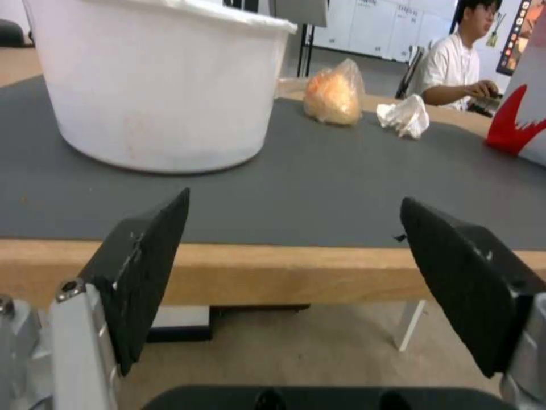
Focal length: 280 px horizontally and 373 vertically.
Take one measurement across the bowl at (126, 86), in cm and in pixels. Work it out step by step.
Actual size ≈ 17.6 cm
Edge pixels: (46, 86), (276, 86)
Size in pixels = 276 - 46 = 230 px
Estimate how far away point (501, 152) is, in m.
0.489
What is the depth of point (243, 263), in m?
0.166
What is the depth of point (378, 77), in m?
3.117
